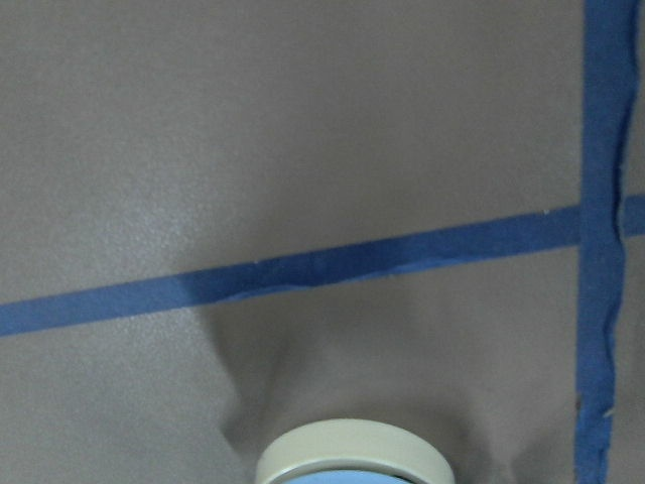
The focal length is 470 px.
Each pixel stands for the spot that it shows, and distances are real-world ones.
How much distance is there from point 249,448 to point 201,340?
0.05 metres

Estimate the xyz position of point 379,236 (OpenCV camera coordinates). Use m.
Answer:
(0.015, -0.002, 0.122)

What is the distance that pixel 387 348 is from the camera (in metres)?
0.14

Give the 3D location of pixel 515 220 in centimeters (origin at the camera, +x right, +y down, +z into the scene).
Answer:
(4.8, -0.6, 11.7)

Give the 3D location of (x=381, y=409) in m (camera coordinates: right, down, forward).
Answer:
(0.019, 0.052, 0.149)

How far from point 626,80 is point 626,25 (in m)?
0.01

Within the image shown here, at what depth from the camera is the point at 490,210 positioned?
0.12m

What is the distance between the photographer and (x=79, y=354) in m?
0.15

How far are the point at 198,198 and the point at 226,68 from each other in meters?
0.03

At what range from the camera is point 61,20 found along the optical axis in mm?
103

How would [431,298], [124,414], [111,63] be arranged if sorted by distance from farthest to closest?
[124,414] → [431,298] → [111,63]

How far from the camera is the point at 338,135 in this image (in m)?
0.11

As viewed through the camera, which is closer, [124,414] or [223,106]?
[223,106]

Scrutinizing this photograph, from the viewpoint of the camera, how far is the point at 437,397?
0.477 feet

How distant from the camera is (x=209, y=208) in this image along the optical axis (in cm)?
12.1

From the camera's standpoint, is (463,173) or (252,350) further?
(252,350)

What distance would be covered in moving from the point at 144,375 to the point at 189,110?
3.47 inches

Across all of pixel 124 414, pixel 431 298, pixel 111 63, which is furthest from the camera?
pixel 124 414

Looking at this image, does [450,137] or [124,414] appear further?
[124,414]

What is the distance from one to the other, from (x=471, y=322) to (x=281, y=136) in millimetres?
73

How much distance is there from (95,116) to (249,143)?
38 mm

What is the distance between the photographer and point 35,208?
12.5cm

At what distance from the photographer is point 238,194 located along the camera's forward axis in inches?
4.65
